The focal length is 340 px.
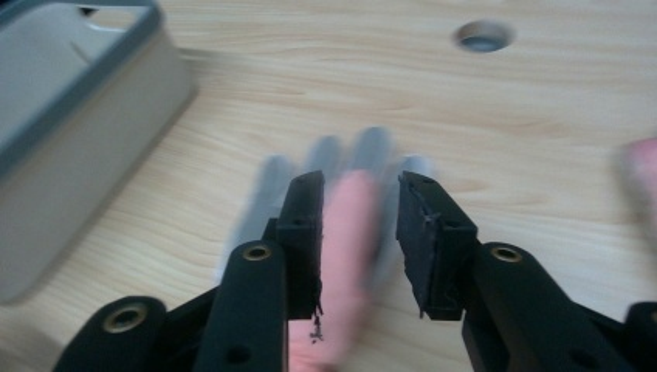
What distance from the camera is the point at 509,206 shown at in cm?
21.3

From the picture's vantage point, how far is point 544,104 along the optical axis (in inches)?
9.96

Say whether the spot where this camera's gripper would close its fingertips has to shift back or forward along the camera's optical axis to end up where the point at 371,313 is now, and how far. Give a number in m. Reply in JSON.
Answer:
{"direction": "forward", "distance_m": 0.081}

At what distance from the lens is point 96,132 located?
25.2cm

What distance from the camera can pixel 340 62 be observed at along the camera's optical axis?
0.327 meters

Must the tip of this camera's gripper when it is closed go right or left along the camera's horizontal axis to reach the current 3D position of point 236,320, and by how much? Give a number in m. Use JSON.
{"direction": "left", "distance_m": 0.023}

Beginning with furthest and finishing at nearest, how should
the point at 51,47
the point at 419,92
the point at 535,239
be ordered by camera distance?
the point at 51,47
the point at 419,92
the point at 535,239

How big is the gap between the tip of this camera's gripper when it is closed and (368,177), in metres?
0.075

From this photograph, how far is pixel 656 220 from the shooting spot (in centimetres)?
18.6

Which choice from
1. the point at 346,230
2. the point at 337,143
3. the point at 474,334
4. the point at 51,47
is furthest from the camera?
the point at 51,47

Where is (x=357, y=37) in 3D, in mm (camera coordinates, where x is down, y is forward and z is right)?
(-151, 344, 30)

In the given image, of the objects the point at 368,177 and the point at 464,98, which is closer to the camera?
the point at 368,177

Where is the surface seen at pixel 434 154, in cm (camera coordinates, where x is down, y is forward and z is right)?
(-2.3, 24.6, 7.8)

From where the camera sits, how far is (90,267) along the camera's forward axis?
24.8 centimetres

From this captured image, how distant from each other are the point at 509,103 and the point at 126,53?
29.6cm

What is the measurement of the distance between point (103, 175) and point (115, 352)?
0.264 metres

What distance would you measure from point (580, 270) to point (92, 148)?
0.333m

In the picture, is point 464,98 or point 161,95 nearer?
point 464,98

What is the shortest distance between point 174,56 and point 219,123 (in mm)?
70

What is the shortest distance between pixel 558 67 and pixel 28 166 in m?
0.393

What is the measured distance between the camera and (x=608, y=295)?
176mm

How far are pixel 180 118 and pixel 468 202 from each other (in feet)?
0.879

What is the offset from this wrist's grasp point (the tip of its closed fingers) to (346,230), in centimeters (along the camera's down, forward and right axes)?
(1.6, 6.0, 0.1)

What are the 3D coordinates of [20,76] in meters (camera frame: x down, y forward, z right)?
(-0.113, 0.348, -0.319)

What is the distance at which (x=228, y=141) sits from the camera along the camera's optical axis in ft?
0.967

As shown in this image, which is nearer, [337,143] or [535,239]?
[535,239]

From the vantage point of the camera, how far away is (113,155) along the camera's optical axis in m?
0.271
